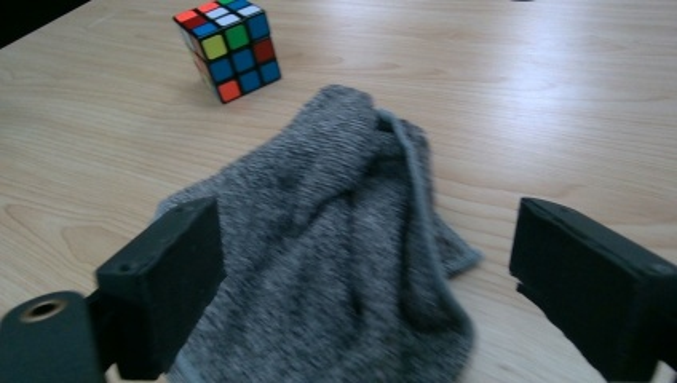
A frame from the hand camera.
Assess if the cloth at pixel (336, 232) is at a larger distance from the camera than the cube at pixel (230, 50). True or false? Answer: false
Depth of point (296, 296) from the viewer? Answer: It's 6.2 inches away.
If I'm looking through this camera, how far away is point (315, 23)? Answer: Close to 14.2 inches.
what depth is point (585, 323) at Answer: Roughly 2.8 inches from the viewpoint.
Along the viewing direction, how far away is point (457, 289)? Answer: Looks like 6.5 inches.
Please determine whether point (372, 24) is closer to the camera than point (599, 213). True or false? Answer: false
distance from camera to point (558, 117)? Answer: 9.0 inches from the camera.
